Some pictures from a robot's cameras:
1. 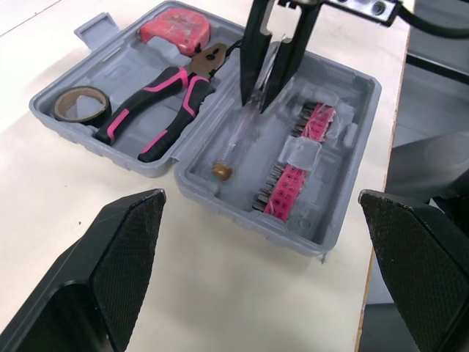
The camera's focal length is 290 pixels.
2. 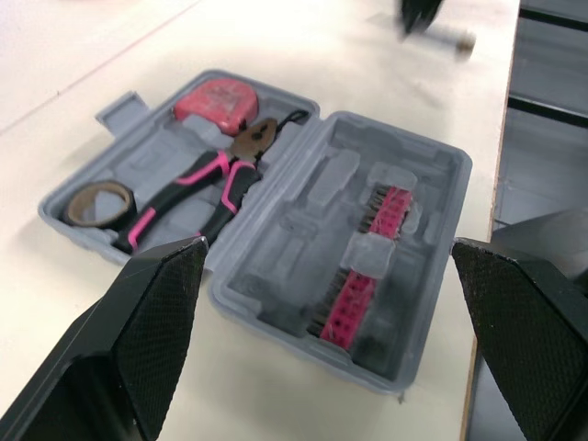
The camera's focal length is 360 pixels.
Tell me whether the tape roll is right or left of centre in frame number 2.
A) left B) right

A

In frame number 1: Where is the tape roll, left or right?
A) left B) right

A

